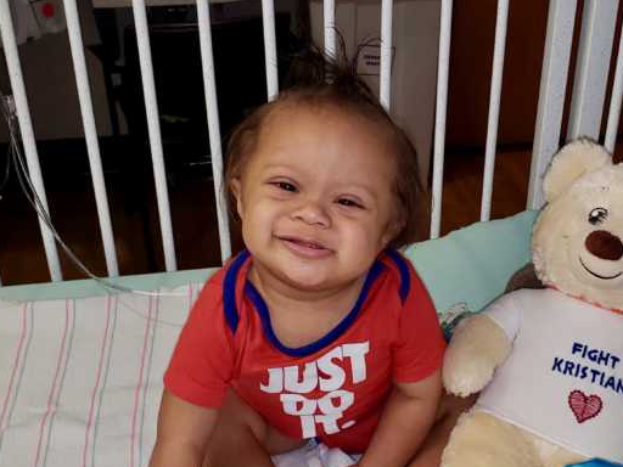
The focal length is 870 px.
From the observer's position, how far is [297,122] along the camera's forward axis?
85 cm

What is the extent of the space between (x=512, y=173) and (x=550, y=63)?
56.0 inches

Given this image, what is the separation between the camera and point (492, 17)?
2.67 meters

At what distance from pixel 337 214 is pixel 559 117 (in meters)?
0.61

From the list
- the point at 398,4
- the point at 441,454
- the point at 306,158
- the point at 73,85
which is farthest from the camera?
the point at 73,85

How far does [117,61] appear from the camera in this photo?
2.08 m

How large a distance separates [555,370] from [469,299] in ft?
0.96

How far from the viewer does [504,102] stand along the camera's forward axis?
9.22ft

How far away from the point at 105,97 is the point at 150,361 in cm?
161

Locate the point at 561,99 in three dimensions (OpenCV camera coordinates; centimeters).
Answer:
(38, -20, 128)

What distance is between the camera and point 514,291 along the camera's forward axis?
1.06 metres

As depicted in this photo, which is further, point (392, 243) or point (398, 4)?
point (398, 4)

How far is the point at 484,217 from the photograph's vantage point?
1.38 m

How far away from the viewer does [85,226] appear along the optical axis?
95.2 inches

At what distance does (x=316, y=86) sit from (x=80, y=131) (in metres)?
2.05

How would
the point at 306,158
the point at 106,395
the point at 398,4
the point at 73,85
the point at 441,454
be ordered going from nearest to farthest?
1. the point at 306,158
2. the point at 441,454
3. the point at 106,395
4. the point at 398,4
5. the point at 73,85

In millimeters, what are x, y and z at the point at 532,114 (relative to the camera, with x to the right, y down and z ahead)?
(732, -395, 2835)

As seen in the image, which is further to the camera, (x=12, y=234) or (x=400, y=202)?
(x=12, y=234)

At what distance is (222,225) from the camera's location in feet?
4.41

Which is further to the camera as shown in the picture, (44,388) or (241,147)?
(44,388)

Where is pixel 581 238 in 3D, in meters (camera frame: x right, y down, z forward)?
(0.30, 0.01, 0.94)

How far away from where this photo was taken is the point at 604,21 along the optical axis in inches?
47.8

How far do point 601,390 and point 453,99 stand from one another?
6.41 feet
